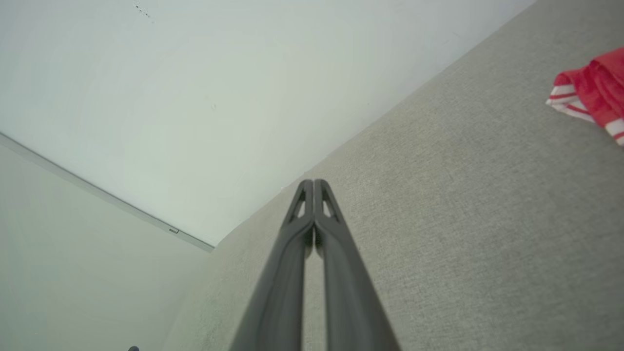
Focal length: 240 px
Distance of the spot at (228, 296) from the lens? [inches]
17.5 in
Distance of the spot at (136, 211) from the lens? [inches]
40.5 in
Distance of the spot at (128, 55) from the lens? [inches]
23.8 in
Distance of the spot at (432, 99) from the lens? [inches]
13.5 in
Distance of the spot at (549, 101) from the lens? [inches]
7.4 in
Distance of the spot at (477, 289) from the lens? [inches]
6.5 in
